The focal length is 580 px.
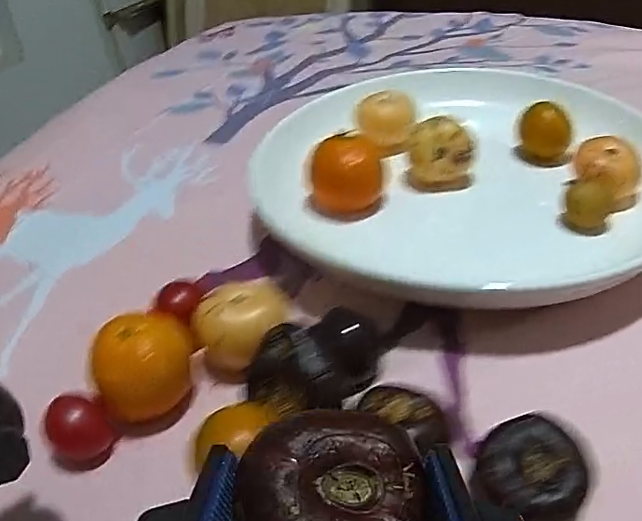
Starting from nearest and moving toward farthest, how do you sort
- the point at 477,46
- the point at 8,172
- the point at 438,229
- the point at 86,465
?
1. the point at 86,465
2. the point at 438,229
3. the point at 8,172
4. the point at 477,46

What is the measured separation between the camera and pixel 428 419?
0.637 ft

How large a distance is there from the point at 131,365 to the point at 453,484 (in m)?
0.156

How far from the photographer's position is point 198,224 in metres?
0.356

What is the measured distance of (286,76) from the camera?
0.549m

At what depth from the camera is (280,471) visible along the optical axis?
10.7 cm

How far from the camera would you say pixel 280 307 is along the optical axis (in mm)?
245

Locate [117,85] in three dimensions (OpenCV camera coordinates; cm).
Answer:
(-23.4, -20.7, 61.5)

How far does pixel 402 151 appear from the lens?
37.7 cm

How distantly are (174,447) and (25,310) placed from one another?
0.154m

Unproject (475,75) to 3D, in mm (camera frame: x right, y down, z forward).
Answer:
(116, -143, 411)

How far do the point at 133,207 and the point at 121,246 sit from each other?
0.152 feet

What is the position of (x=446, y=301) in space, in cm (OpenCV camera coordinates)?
(5.3, 1.7, 23.7)

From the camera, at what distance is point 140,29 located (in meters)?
1.633

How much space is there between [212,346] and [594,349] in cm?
16.6

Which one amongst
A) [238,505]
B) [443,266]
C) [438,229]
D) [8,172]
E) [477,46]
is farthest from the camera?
[477,46]

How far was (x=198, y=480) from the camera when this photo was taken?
0.103 metres

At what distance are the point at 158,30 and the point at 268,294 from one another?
1709mm

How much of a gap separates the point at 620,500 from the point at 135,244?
302mm

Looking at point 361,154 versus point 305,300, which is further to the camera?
point 361,154

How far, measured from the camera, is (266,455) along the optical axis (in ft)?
0.361

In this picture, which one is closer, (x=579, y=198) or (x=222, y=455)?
(x=222, y=455)
